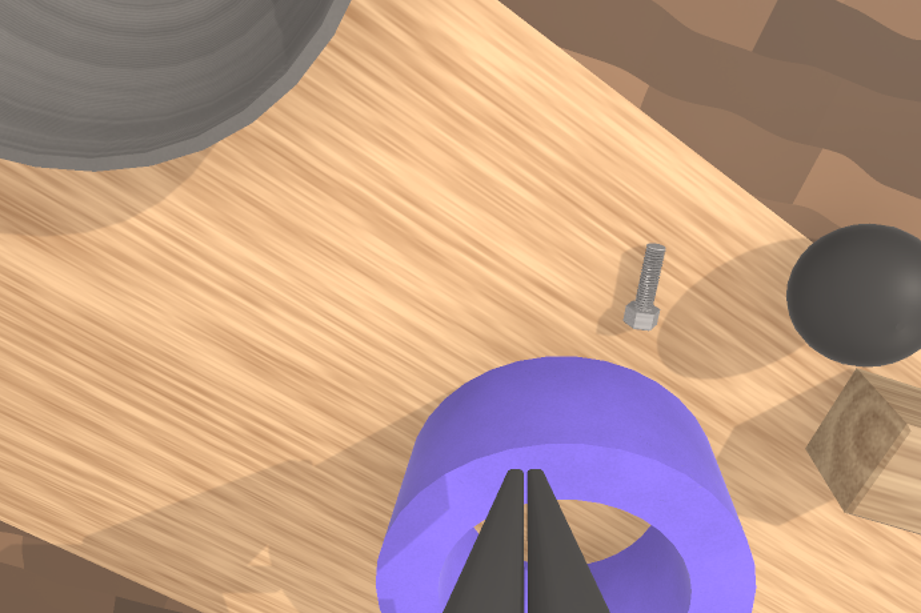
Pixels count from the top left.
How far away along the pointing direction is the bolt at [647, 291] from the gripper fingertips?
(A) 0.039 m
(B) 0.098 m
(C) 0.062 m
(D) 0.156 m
(C) 0.062 m
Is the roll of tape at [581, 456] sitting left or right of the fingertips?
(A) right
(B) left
(A) right
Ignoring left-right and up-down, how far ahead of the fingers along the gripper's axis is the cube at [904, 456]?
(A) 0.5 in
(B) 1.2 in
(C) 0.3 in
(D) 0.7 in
(B) 1.2 in
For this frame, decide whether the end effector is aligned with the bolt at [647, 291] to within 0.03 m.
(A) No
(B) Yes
(A) No
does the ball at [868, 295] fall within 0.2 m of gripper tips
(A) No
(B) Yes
(B) Yes
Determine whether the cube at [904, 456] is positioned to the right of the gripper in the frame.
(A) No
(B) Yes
(B) Yes
